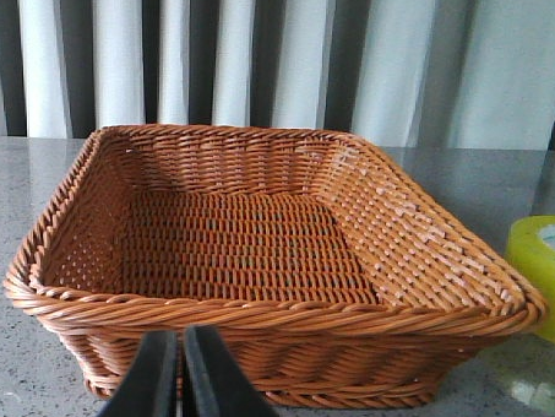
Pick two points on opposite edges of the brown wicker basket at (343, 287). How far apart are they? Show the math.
Physical size: about 23.9 cm
Edges: (17, 253), (523, 279)
Size in the image = sqrt((523 - 17)^2 + (279 - 253)^2) = 507 px
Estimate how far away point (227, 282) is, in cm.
39.7
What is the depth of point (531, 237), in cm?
39.0
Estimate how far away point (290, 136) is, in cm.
54.3
